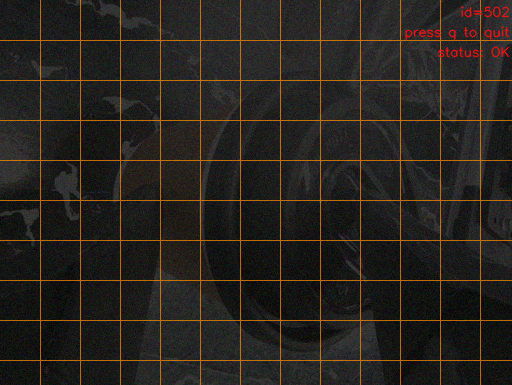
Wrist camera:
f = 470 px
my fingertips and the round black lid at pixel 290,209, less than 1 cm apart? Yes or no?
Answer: No
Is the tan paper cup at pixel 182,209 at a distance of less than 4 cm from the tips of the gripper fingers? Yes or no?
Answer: Yes
